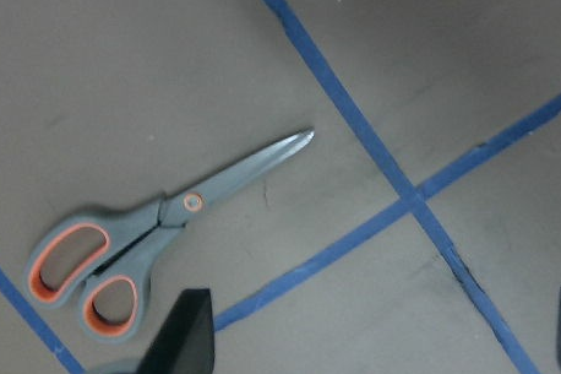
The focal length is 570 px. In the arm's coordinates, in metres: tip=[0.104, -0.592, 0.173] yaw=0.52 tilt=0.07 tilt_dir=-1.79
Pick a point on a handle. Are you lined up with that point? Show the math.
Handle: pixel (118, 229)
Where the gripper would land: (372, 189)
Error right in the image: about -0.147 m
Error up in the image: about -0.021 m
Image right, in the arm's axes = (cos(yaw), sin(yaw)) = (cos(0.52), sin(0.52)) = (0.868, 0.497)
Image up, in the arm's axes = (-sin(yaw), cos(yaw)) = (-0.497, 0.868)
Move = error right * image right + error up * image up = -0.147 * (0.868, 0.497) + (-0.021) * (-0.497, 0.868) = (-0.117, -0.091) m
New position = tip + move = (0.104, -0.592) + (-0.117, -0.091) = (-0.013, -0.683) m
Length of the move = sqrt((-0.117)^2 + (-0.091)^2) = 0.148 m
Lined up (within 0.02 m)? 0.148 >= 0.02, so no
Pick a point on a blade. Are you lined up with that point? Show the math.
Blade: pixel (229, 180)
Where the gripper would land: (372, 189)
Error right in the image: about -0.081 m
Error up in the image: about 0.007 m
Image right, in the arm's axes = (cos(yaw), sin(yaw)) = (cos(0.52), sin(0.52)) = (0.868, 0.497)
Image up, in the arm's axes = (-sin(yaw), cos(yaw)) = (-0.497, 0.868)
Move = error right * image right + error up * image up = -0.081 * (0.868, 0.497) + 0.007 * (-0.497, 0.868) = (-0.074, -0.034) m
New position = tip + move = (0.104, -0.592) + (-0.074, -0.034) = (0.030, -0.626) m
Length of the move = sqrt((-0.074)^2 + (-0.034)^2) = 0.081 m
Lined up (within 0.02 m)? 0.081 >= 0.02, so no
